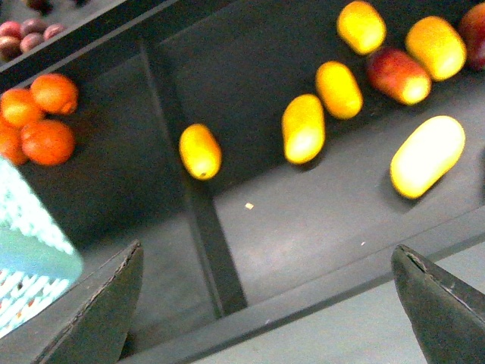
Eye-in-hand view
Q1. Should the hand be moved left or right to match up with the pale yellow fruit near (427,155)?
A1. right

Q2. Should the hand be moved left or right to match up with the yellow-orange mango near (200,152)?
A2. left

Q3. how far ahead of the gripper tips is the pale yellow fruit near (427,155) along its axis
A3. around 28.0 cm

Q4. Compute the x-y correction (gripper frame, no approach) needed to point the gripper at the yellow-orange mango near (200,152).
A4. 8.1 cm left and 13.8 cm down

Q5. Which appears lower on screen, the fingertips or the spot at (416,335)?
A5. the spot at (416,335)

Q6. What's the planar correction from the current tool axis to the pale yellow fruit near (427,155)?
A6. 23.0 cm right and 9.0 cm down

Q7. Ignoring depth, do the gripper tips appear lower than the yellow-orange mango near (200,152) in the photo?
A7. yes

